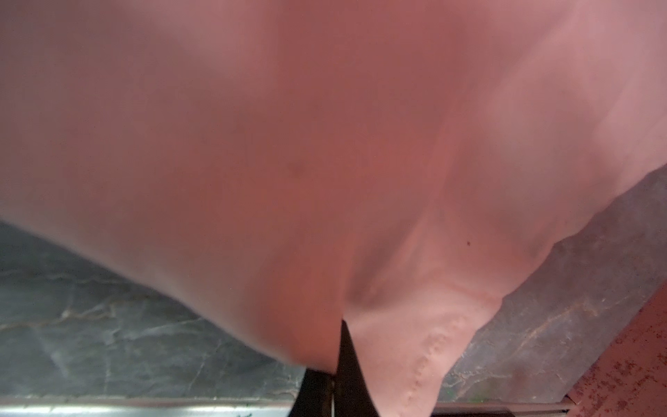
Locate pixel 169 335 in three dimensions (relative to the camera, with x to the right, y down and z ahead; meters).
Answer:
(-0.049, 0.038, 0.071)

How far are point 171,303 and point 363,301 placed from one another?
0.067m

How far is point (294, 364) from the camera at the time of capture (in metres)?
0.095

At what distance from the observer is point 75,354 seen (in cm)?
6.3

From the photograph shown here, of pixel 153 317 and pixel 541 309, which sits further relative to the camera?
pixel 541 309

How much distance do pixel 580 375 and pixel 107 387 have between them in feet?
1.547

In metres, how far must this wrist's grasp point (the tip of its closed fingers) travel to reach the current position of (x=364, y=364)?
0.032

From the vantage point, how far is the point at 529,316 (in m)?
0.170

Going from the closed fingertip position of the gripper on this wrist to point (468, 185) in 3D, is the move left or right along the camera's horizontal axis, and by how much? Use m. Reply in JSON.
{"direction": "right", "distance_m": 0.062}

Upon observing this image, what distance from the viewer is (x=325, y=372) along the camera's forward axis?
67 millimetres

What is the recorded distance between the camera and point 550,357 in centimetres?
22.4

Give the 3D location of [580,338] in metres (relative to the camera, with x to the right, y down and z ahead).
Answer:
(0.258, 0.131, 0.240)

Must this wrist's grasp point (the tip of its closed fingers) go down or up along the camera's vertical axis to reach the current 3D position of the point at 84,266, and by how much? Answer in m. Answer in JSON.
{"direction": "up", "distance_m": 0.036}

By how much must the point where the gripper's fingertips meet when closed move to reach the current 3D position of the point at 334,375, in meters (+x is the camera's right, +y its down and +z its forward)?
(0.002, -0.005, -0.028)

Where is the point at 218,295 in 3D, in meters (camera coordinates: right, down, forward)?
(-0.034, 0.027, 0.072)

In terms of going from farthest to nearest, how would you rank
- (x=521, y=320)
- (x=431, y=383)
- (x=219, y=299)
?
(x=521, y=320)
(x=431, y=383)
(x=219, y=299)

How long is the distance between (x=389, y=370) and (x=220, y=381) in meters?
0.082

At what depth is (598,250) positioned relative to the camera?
17.3 cm

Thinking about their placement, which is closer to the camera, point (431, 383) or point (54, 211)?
point (54, 211)

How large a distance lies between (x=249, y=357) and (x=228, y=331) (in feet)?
0.050

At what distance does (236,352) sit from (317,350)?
0.098ft

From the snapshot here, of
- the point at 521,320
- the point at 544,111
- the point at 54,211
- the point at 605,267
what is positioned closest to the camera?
the point at 54,211

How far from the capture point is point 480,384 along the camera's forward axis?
18.3 centimetres

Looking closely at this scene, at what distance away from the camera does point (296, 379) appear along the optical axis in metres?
0.100

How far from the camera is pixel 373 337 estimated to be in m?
0.107

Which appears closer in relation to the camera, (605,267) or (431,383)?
(431,383)

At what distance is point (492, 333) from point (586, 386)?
0.370 metres
